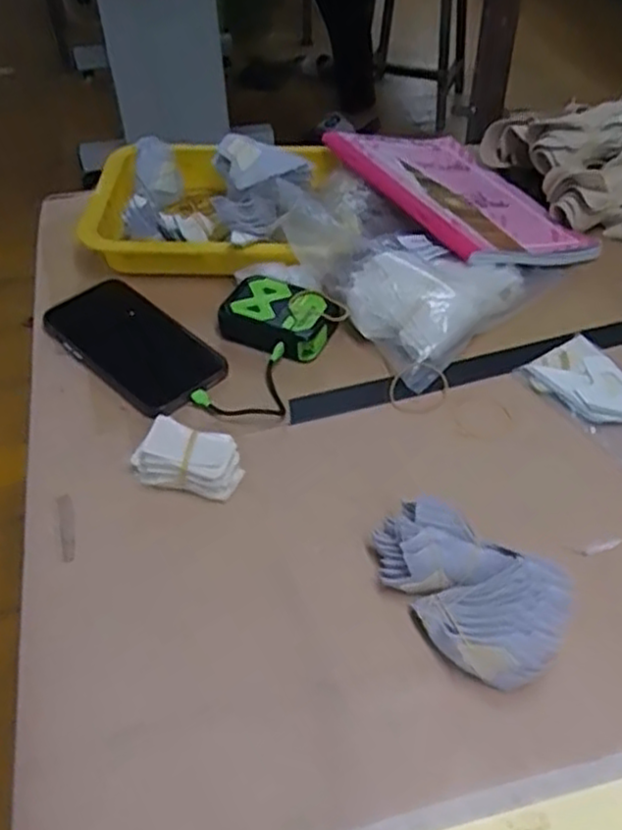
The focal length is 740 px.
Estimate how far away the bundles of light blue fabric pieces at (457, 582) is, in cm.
44.3
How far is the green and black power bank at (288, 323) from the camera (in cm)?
62.5
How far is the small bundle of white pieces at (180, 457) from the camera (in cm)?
52.0
